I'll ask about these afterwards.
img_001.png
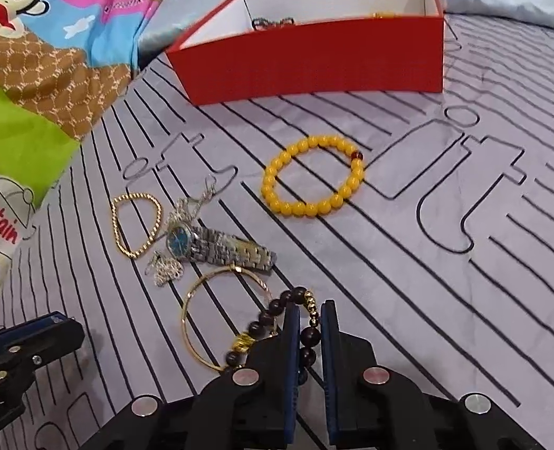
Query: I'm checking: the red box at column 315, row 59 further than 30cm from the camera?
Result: No
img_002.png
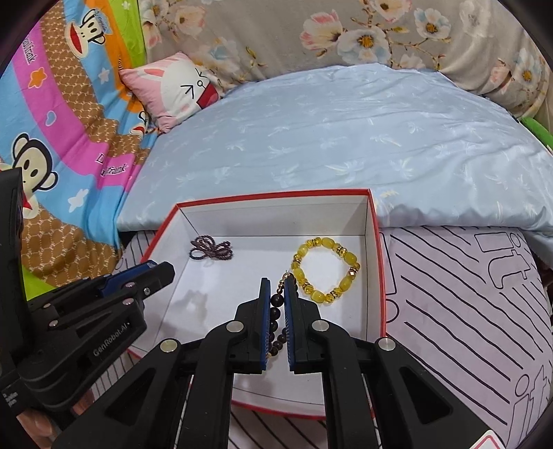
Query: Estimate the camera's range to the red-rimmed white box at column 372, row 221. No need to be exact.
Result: 17cm
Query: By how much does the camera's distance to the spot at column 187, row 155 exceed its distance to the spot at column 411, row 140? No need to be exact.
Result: 14cm
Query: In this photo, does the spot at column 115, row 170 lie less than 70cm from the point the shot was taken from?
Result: Yes
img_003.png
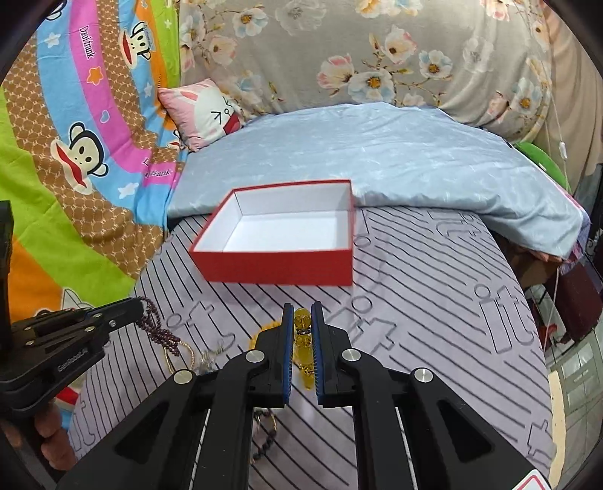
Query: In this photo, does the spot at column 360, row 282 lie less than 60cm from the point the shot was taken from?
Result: Yes
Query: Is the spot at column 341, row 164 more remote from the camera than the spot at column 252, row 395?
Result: Yes
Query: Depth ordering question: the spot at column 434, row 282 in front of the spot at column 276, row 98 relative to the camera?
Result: Yes
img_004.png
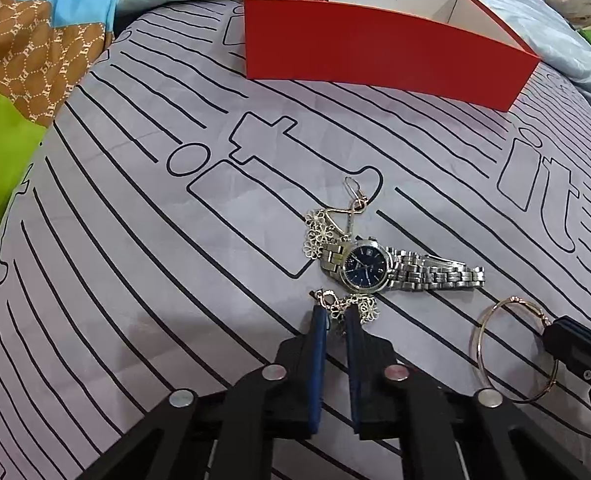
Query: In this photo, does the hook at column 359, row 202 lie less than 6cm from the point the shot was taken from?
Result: No
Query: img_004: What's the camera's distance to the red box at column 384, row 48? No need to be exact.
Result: 17cm
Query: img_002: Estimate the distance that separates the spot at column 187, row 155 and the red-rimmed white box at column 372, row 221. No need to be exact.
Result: 40cm
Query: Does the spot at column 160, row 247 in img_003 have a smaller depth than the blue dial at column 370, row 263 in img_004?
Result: No
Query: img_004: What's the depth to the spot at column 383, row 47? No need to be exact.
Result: 17cm
